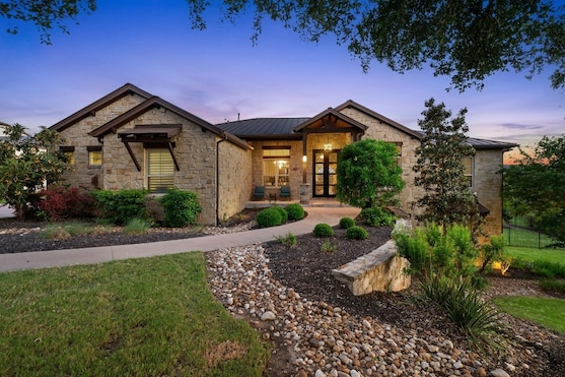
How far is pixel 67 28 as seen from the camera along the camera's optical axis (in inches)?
107

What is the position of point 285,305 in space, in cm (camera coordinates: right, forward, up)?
(5, 366, -165)

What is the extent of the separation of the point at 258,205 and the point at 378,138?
23.6 ft

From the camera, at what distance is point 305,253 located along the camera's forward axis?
558 cm

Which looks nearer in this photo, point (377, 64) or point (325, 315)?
point (325, 315)

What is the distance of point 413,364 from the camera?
104 inches

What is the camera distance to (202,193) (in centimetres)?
985

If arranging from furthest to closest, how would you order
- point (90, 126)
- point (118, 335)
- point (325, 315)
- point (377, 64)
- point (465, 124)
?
point (90, 126), point (465, 124), point (377, 64), point (325, 315), point (118, 335)

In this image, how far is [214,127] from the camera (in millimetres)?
9572

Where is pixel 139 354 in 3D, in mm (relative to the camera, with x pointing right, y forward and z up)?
(-1332, 2456, -1543)

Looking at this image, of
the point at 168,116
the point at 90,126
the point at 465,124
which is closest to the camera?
the point at 465,124

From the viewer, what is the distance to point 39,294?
12.1 feet

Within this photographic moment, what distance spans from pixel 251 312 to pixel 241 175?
32.3ft

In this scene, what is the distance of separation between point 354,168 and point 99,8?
7.45 metres

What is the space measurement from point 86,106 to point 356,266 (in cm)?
1432

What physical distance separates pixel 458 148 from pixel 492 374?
7273 mm

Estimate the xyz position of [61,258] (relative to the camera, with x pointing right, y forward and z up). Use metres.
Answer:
(-4.43, 5.31, -1.40)

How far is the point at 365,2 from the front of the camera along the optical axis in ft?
11.4

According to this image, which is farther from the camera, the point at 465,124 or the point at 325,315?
the point at 465,124

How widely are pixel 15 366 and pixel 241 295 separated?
2365mm

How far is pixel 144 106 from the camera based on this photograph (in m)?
10.1

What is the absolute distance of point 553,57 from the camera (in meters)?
3.46

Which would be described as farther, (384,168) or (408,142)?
(408,142)
